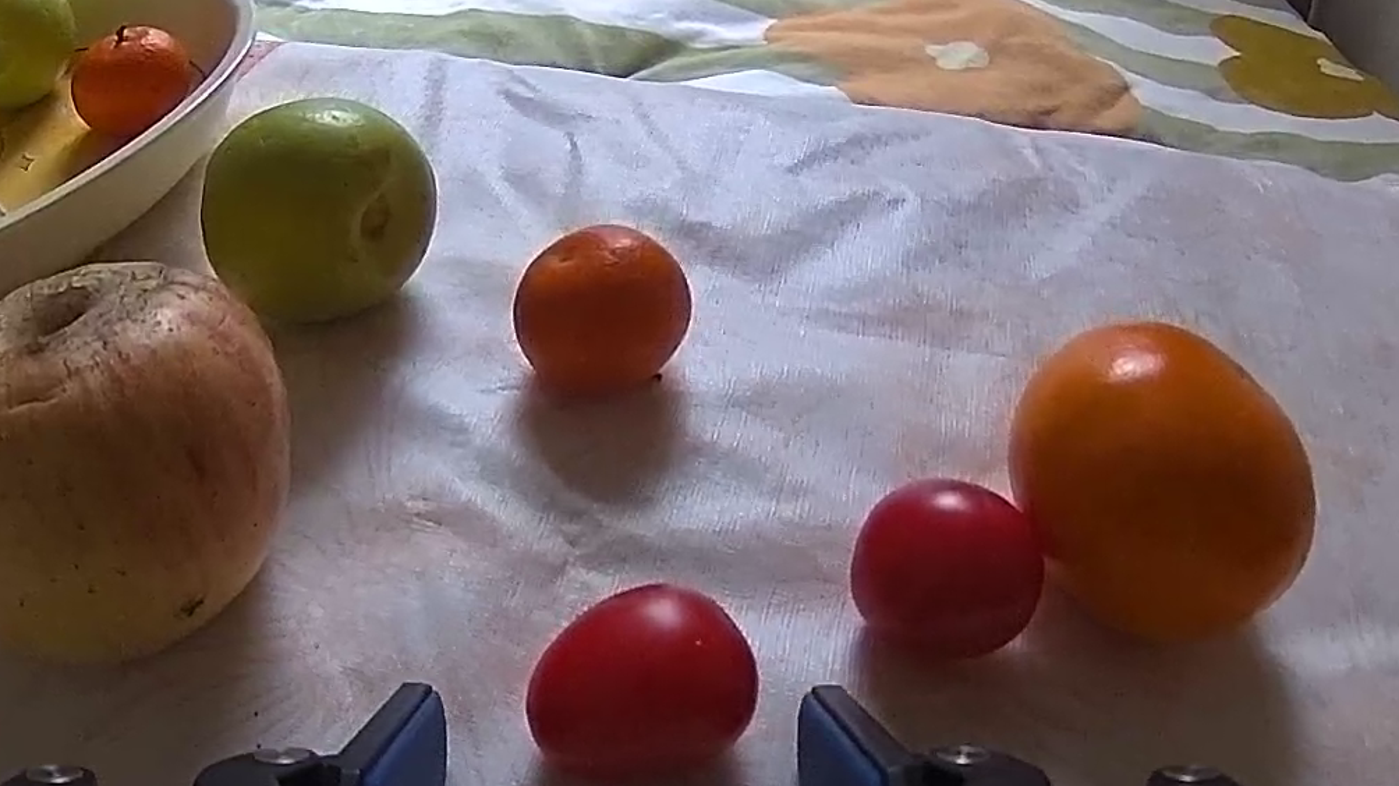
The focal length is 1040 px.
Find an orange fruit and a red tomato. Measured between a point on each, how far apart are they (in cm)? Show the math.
Orange fruit: pixel (1161, 475), depth ≈ 15.5 cm
Red tomato: pixel (651, 683), depth ≈ 14.6 cm
Difference in the image plane ≈ 9.0 cm
Depth difference = 15.5 - 14.6 = 0.9 cm
Distance = √(difference in the image plane² + depth difference²) = √(9.0² + 0.9²) = 9.0 cm
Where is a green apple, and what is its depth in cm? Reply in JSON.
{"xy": [318, 193], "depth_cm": 21.0}
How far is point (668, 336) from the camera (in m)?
0.208
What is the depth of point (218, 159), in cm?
21.5
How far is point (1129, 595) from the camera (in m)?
0.162
